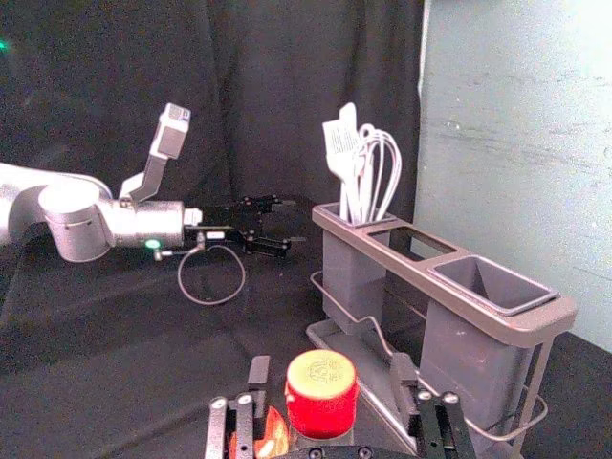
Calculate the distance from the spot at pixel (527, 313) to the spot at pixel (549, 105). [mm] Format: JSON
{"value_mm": 658}
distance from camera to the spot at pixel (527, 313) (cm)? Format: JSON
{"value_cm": 21}
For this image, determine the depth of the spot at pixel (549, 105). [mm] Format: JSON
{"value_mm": 703}
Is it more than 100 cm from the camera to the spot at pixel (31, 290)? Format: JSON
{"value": false}
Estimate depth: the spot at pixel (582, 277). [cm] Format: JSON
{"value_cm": 71}
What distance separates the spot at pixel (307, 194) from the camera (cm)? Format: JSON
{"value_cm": 103}
